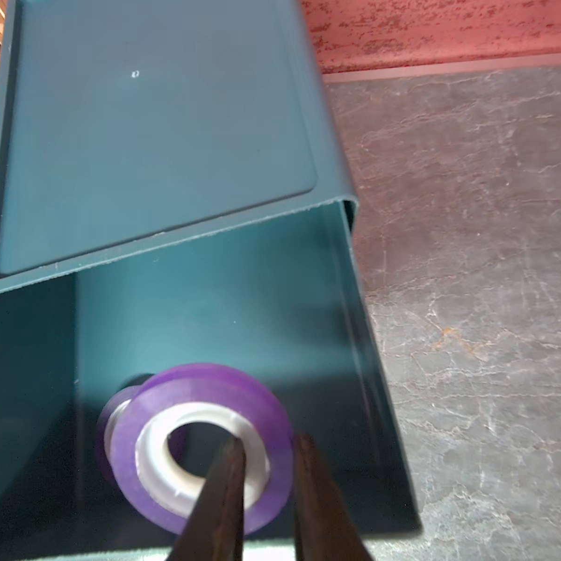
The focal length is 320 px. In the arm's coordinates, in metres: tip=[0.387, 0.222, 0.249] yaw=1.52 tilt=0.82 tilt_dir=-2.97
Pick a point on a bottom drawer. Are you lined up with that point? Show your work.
Bottom drawer: pixel (248, 298)
Where the gripper would land if lowered straight down: (267, 454)
Error right in the picture ≈ -0.030 m
Error up in the picture ≈ 0.067 m
Picture right, in the arm's axes = (cos(yaw), sin(yaw)) = (cos(1.52), sin(1.52)) = (0.051, 0.999)
Picture up, in the arm's axes = (-sin(yaw), cos(yaw)) = (-0.999, 0.051)
Move = error right × picture right + error up × picture up = -0.030 × (0.051, 0.999) + 0.067 × (-0.999, 0.051) = (-0.068, -0.027) m
New position = tip + move = (0.387, 0.222) + (-0.068, -0.027) = (0.319, 0.195) m
Distance to move = √((-0.068)² + (-0.027)²) = 0.073 m
Lined up (within 0.02 m)? 0.073 ≥ 0.02, so no
